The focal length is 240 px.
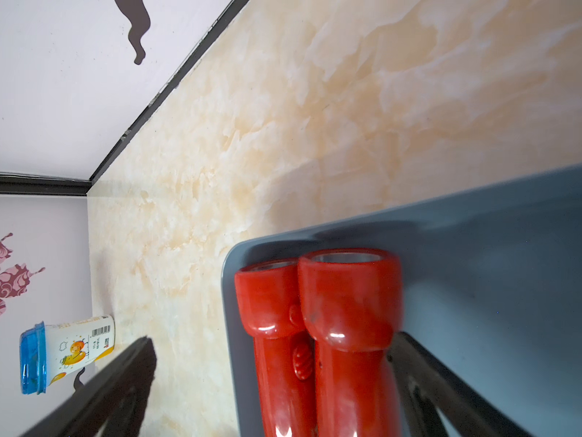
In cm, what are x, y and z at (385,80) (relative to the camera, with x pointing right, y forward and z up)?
(4.7, 12.7, 6.6)

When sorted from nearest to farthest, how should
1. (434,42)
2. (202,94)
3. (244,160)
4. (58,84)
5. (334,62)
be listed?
(434,42)
(334,62)
(244,160)
(202,94)
(58,84)

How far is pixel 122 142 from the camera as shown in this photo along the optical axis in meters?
0.404

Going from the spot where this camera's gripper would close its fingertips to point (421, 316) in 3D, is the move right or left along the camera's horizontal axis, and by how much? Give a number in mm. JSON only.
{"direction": "right", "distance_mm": 66}

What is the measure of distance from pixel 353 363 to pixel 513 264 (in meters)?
0.070

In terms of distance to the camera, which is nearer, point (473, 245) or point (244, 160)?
point (473, 245)

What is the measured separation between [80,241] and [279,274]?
68.2cm

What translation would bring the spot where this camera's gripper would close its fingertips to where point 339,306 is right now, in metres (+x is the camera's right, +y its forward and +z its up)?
(0.025, 0.000, 0.017)

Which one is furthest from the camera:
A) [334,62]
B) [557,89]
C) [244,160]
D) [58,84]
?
[58,84]

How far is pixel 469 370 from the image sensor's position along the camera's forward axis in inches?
4.28

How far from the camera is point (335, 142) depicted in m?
0.145

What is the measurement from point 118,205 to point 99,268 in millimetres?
169

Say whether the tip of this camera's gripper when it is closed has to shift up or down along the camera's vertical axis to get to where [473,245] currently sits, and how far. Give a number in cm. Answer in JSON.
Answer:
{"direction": "up", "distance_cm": 3.8}

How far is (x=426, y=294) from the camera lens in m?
0.117

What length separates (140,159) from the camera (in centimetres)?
33.3

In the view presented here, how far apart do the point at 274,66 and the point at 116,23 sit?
7.82 inches

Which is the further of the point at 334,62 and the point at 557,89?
the point at 334,62

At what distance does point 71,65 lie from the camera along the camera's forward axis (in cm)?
26.8

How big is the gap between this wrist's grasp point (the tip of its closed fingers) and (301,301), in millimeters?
25

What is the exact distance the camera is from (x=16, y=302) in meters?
0.480

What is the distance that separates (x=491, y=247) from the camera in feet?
0.334

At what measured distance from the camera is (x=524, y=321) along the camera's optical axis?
9.8 centimetres

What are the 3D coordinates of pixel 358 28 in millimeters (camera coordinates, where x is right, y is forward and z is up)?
(37, 135, 98)

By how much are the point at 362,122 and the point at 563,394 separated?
126 mm

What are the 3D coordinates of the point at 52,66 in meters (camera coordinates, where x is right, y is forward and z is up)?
(-0.285, 0.267, 0.169)

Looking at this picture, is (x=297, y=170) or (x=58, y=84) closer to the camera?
(x=297, y=170)

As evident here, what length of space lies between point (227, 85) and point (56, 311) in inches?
25.46
